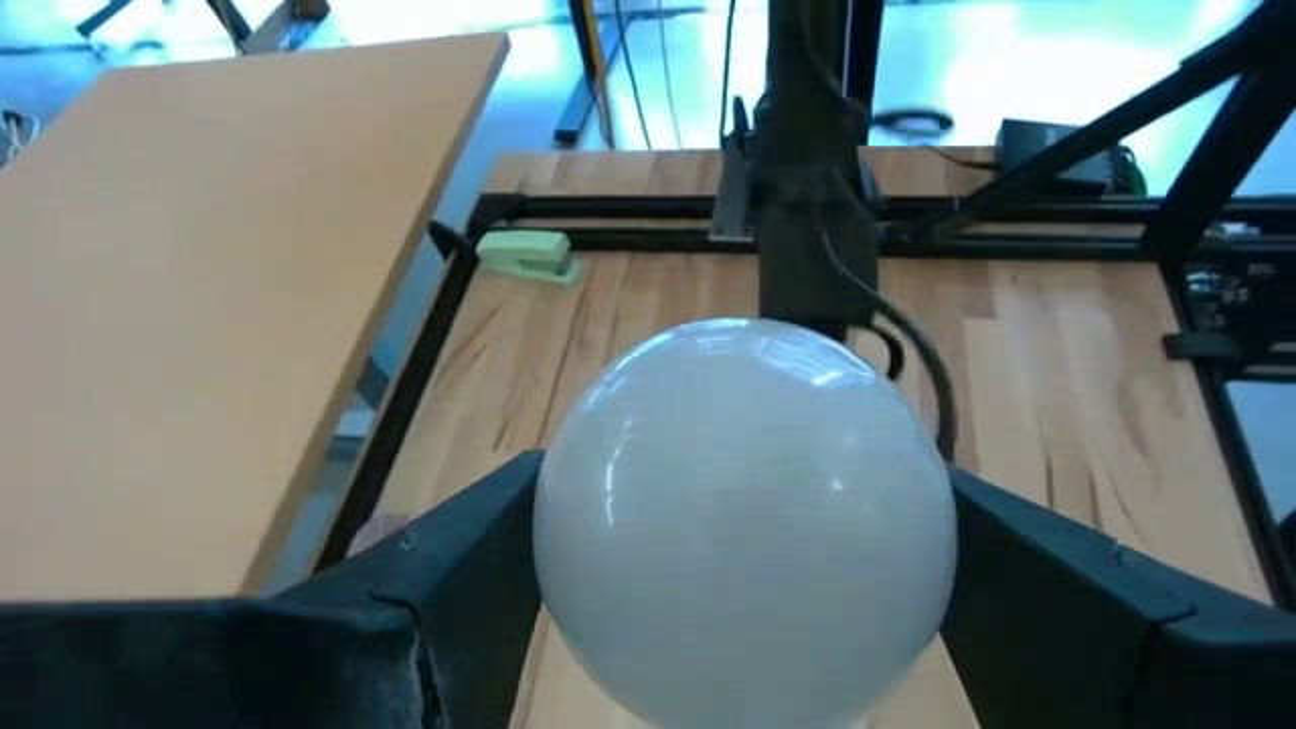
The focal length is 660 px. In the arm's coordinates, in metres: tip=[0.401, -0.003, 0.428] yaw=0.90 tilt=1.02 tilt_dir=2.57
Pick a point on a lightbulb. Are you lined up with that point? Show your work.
Lightbulb: at (748, 515)
Where the gripper would land if it went straight down: (714, 484)
Gap right in the picture ≈ 0.005 m
Gap up in the picture ≈ -0.018 m
Picture right, in the arm's axes = (cos(yaw), sin(yaw)) = (cos(0.90), sin(0.90)) = (0.622, 0.783)
Picture up, in the arm's axes = (-sin(yaw), cos(yaw)) = (-0.783, 0.622)
Move = gap right × picture right + gap up × picture up = 0.005 × (0.622, 0.783) + (-0.018) × (-0.783, 0.622) = (0.017, -0.007) m
New position = tip + move = (0.401, -0.003) + (0.017, -0.007) = (0.418, -0.010) m
Length of the move = √(0.017² + (-0.007)²) = 0.018 m
Lined up (within 0.02 m)? 0.018 < 0.02, so yes
